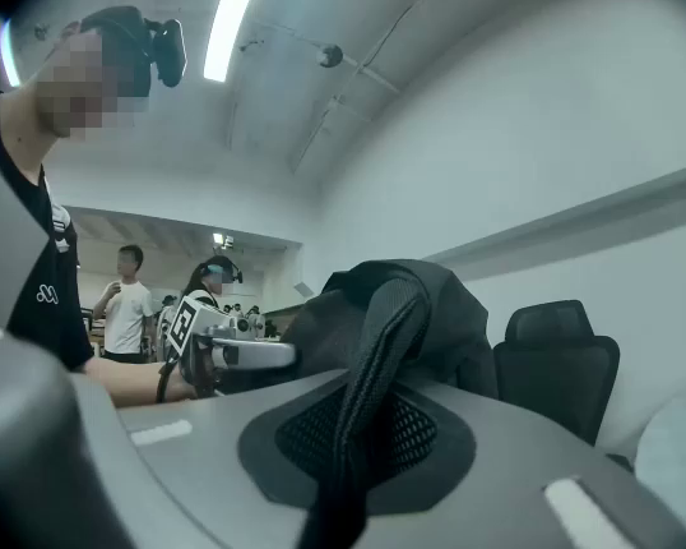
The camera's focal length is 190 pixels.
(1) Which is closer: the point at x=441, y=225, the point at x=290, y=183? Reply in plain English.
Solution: Between the point at x=290, y=183 and the point at x=441, y=225, the nearer to the camera turns out to be the point at x=441, y=225.
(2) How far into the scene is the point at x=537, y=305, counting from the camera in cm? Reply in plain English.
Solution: The camera sees the point at x=537, y=305 at a depth of 57.3 centimeters.
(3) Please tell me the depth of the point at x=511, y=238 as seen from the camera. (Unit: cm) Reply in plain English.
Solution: The estimated depth of the point at x=511, y=238 from the camera is 71.1 centimeters.
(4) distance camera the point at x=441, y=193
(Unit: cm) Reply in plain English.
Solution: The point at x=441, y=193 sits 96.8 centimeters from the camera.
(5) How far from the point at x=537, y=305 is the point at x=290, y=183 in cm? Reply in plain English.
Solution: The straight-line distance between the point at x=290, y=183 and the point at x=537, y=305 is 279.1 centimeters.
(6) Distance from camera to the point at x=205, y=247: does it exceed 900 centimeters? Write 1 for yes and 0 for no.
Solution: 0
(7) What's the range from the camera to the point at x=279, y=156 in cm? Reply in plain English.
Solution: Seen from the camera, the point at x=279, y=156 lies at a depth of 241.1 centimeters.
